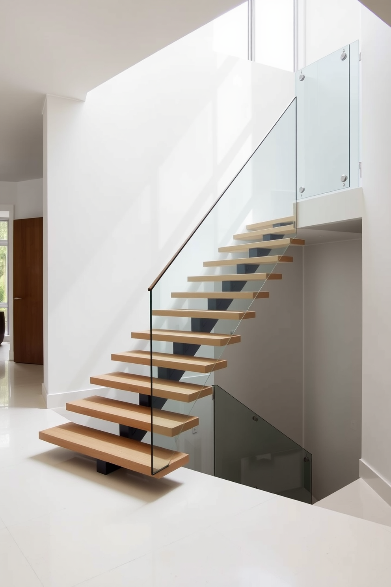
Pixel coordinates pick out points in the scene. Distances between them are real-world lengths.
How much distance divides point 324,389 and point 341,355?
659mm

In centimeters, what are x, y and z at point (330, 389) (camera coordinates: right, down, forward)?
(196, 140, 643)

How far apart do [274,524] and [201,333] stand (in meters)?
1.72

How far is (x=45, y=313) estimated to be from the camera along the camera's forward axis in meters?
4.72

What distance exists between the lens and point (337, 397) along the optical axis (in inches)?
247

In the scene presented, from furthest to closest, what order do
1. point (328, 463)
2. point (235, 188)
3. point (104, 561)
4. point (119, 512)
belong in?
point (328, 463)
point (235, 188)
point (119, 512)
point (104, 561)

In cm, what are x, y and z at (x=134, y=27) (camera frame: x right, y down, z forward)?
(-47, -203, 338)

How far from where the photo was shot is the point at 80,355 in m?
4.80

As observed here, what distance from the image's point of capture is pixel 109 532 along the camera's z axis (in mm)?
2322

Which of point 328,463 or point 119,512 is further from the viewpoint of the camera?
point 328,463

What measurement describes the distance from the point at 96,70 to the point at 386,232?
2.93 meters

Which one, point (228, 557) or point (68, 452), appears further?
point (68, 452)

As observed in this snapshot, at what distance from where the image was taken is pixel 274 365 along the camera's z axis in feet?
22.2

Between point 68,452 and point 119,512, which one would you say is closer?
point 119,512

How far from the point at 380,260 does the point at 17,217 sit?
263 inches

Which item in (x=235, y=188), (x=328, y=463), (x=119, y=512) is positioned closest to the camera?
(x=119, y=512)

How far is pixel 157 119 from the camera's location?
5316mm

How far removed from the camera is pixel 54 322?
4.65 meters

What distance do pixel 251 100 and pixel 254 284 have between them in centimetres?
332

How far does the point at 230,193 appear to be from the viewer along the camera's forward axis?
14.7ft

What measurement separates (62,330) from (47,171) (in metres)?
1.68

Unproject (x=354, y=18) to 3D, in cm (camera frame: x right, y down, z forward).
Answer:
(228, -393, 634)

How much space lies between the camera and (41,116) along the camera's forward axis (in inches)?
204
